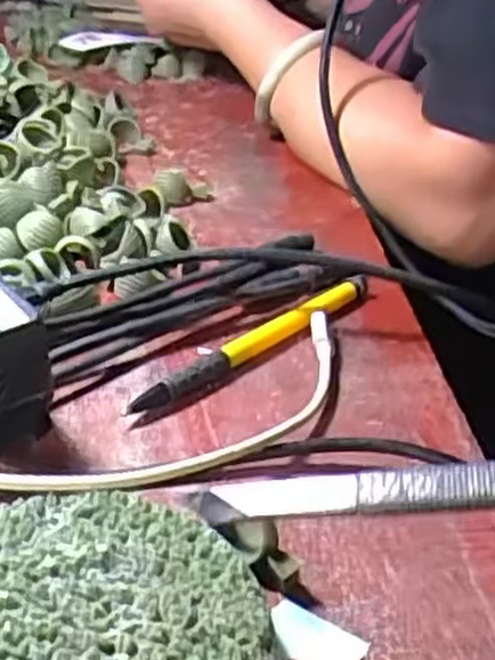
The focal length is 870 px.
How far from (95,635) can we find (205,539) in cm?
4.4

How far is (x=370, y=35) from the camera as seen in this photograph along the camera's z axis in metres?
0.56

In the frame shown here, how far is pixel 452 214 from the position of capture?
18.05 inches

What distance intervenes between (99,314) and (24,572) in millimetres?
160

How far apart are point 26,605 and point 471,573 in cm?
13.4

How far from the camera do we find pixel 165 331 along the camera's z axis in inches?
14.28

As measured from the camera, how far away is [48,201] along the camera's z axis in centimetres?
42.1

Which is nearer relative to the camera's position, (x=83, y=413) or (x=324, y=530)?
(x=324, y=530)

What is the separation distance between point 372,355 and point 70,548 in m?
0.17

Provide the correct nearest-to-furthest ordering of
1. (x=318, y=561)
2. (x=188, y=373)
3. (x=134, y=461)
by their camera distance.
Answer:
1. (x=318, y=561)
2. (x=134, y=461)
3. (x=188, y=373)

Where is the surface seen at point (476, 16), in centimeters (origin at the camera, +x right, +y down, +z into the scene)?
(10.8, -14.9, 43.1)

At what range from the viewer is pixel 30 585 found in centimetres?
22.0

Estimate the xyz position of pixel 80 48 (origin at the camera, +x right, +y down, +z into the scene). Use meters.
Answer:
(-0.131, -0.219, 0.681)

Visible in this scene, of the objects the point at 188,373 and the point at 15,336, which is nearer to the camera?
the point at 15,336

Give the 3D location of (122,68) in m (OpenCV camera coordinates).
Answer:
(-0.095, -0.198, 0.665)

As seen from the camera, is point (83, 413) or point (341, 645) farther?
point (83, 413)

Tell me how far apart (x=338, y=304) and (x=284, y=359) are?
48 mm

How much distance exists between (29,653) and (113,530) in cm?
4.5

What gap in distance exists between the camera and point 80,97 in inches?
21.90

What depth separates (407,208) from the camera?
469 millimetres

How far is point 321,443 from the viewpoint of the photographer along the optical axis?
30.2 centimetres

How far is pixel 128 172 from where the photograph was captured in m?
0.53

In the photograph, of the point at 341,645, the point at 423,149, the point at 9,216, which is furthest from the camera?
the point at 423,149
